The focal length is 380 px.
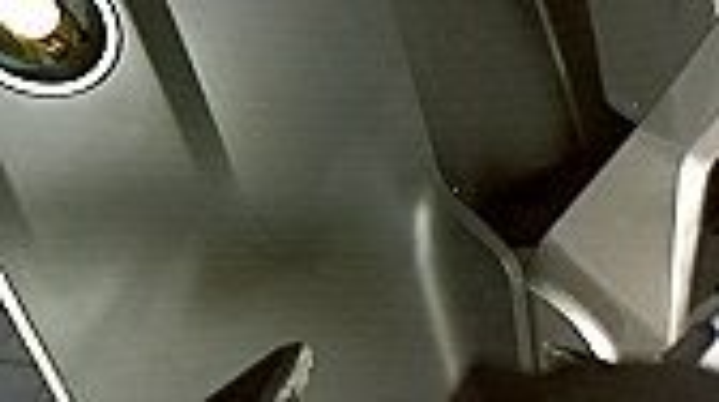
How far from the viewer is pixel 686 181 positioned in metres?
0.163

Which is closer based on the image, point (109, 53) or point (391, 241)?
point (109, 53)

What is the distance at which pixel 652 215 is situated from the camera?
0.577ft

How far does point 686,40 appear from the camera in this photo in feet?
1.210

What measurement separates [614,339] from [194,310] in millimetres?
214

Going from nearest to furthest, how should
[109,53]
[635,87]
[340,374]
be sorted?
[109,53] → [340,374] → [635,87]

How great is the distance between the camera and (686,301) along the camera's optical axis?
0.597 ft

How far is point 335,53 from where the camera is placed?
21.2 cm

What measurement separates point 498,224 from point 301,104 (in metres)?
0.175

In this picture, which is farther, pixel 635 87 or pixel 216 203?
pixel 635 87

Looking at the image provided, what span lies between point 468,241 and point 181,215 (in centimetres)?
15.5

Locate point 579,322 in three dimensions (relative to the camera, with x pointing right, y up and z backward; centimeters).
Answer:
(12.2, -6.0, -20.6)

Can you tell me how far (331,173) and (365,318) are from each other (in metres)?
0.087

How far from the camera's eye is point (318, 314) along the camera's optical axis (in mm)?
211

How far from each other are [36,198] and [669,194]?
26.5 cm

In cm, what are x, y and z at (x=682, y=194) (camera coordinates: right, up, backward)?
(14.2, 0.8, -16.5)

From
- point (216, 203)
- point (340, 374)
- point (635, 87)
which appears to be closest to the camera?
point (216, 203)

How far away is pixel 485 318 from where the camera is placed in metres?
0.233

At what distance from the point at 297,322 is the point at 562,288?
0.492ft

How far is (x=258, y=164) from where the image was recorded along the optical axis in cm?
19.2

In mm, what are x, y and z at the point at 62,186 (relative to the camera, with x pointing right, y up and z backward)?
(-117, 10, -153)

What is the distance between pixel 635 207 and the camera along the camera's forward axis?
0.181 meters

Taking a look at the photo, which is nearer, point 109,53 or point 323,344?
point 109,53
